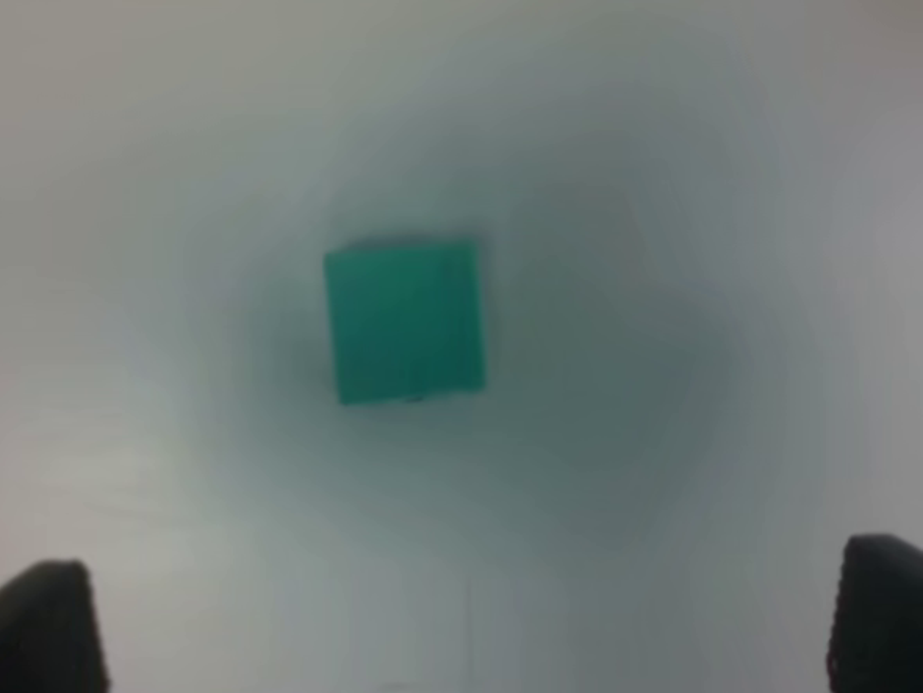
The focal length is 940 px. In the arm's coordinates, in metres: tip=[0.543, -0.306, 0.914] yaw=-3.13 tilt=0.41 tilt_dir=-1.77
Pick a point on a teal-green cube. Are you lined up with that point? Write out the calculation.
Teal-green cube: at (402, 302)
Where the gripper would land: (381, 464)
Gap right in the image ≈ 0.004 m
Gap up in the image ≈ 0.047 m
Image right, in the arm's axes = (cos(yaw), sin(yaw)) = (cos(-3.13), sin(-3.13)) = (-1.000, -0.012)
Image up, in the arm's axes = (-sin(yaw), cos(yaw)) = (0.012, -1.000)
Move = gap right * image right + gap up * image up = 0.004 * (-1.000, -0.012) + 0.047 * (0.012, -1.000) = (-0.003, -0.047) m
Goal = tip + move = (0.543, -0.306) + (-0.003, -0.047) = (0.540, -0.353) m
Distance to move = sqrt((-0.003)^2 + (-0.047)^2) = 0.047 m
Lined up (within 0.02 m)? 0.047 >= 0.02, so no
